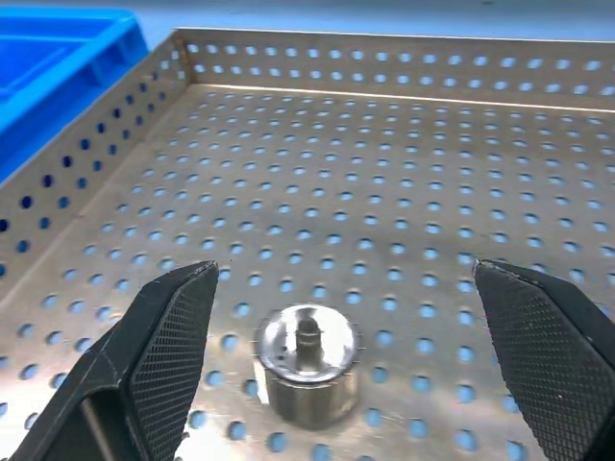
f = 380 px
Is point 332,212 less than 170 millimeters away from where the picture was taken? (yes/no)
No.
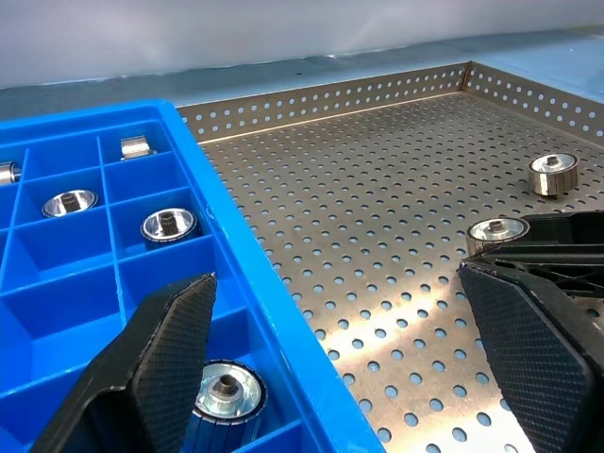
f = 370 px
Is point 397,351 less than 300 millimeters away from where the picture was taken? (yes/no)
Yes.
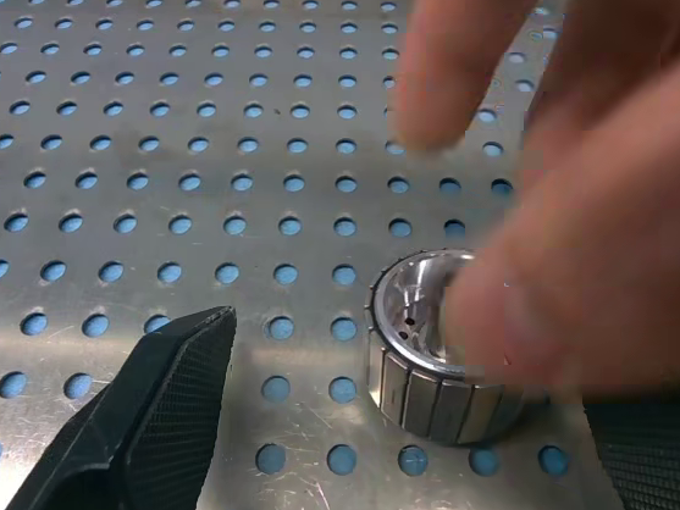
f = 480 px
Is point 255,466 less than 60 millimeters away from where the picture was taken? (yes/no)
No.
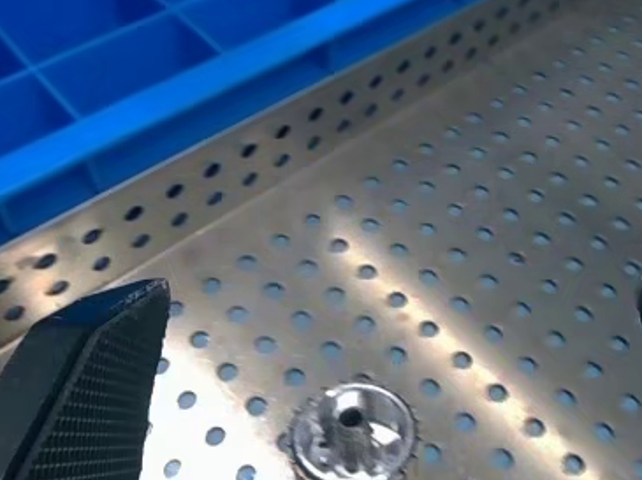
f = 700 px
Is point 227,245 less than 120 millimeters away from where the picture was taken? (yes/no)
No.
